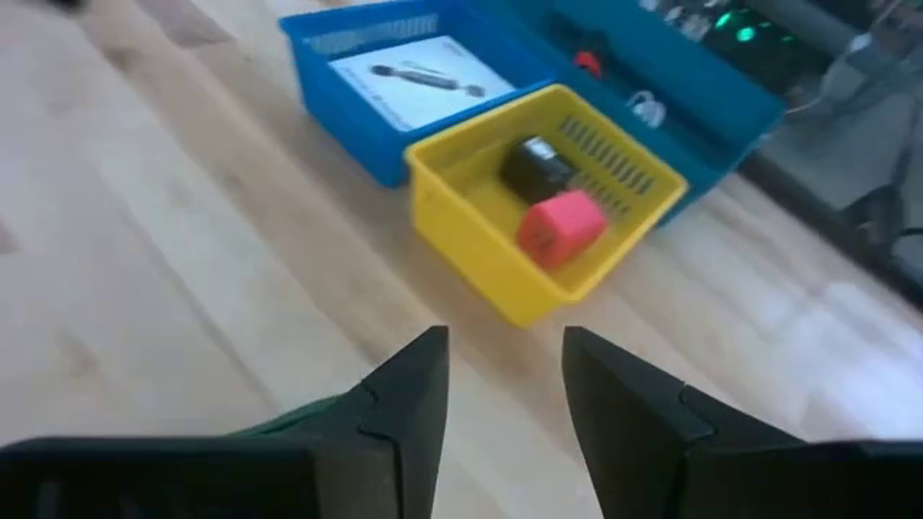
Query: Would you say the yellow tray at pixel 502,271 is less than 7 cm from the gripper's fingertips?
Result: no
Query: What's the offset between my fingertips and the white card at pixel 411,69, per axis of my own frame? Tell me briefly.
Result: Roughly 4.6 cm left, 6.7 cm up and 25.1 cm forward.
